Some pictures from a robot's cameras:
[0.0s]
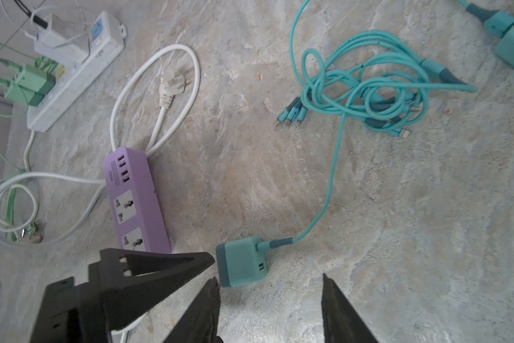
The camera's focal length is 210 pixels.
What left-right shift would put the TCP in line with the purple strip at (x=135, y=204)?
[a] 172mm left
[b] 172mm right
[a]

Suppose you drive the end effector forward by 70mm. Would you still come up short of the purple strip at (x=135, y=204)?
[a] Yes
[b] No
[a]

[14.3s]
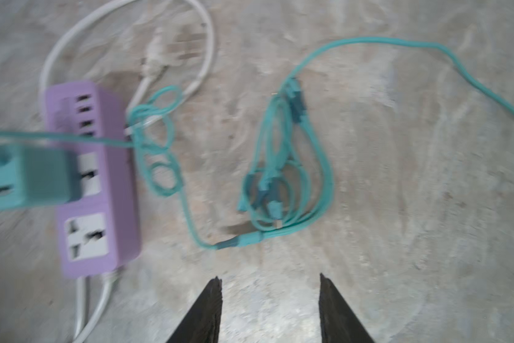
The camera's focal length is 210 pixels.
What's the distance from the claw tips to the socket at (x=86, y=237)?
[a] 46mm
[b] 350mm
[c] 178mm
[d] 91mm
[c]

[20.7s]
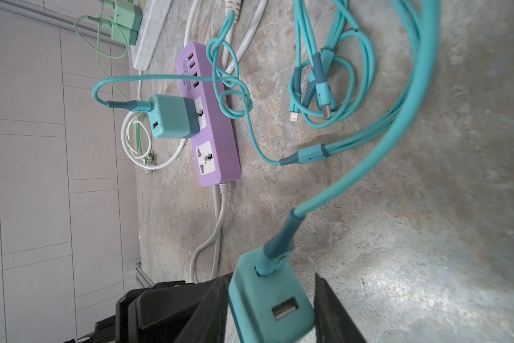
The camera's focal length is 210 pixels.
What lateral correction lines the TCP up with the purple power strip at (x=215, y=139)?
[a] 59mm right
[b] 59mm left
[b]

